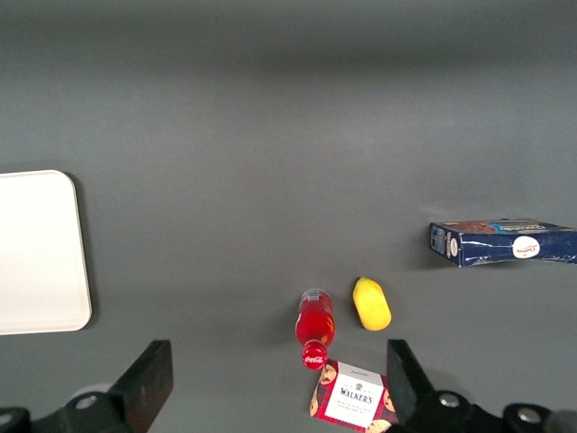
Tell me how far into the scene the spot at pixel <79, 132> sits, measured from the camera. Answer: Roughly 58.6 centimeters.
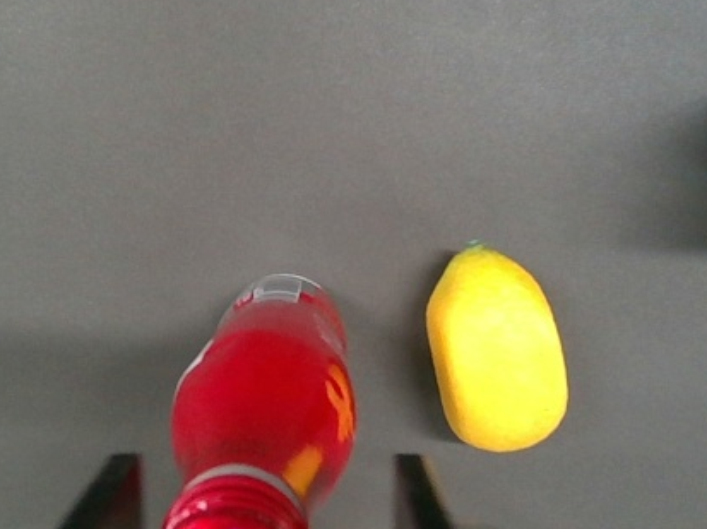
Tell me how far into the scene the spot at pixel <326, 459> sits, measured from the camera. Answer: Roughly 16.2 centimeters.
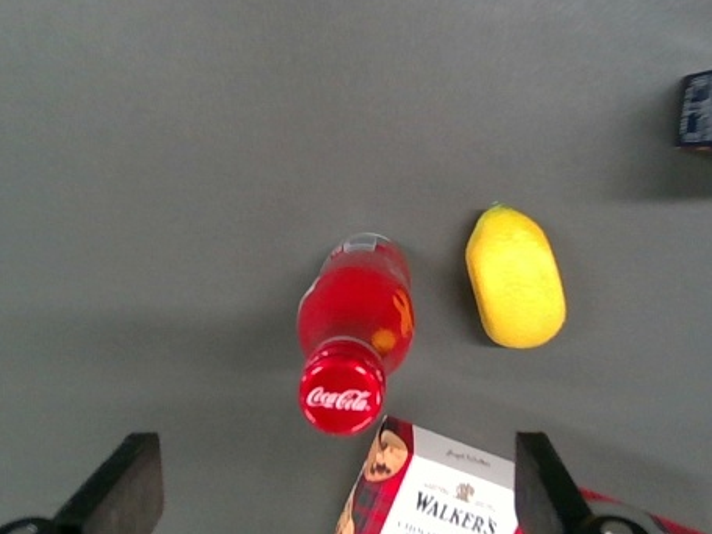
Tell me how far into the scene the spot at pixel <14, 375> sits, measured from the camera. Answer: Roughly 40.8 centimeters.
